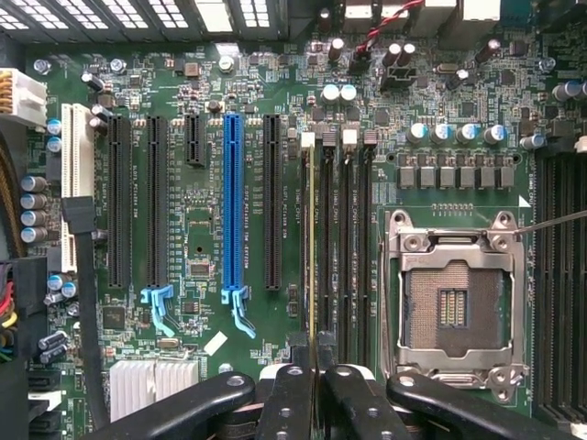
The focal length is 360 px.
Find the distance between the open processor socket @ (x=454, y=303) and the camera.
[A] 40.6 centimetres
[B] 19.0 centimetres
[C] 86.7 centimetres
B
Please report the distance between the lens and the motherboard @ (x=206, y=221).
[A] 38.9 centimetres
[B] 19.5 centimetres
B
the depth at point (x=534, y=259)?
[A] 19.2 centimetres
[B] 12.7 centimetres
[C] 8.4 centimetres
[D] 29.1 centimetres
A
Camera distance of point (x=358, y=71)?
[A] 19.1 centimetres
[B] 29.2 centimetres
A
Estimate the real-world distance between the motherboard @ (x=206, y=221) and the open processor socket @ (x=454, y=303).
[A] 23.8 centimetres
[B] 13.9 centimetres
B
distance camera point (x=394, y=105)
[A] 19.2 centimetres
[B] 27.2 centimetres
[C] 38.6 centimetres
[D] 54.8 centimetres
A
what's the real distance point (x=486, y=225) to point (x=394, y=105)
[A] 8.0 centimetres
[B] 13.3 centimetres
A
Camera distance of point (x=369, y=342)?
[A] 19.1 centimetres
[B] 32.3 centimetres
A
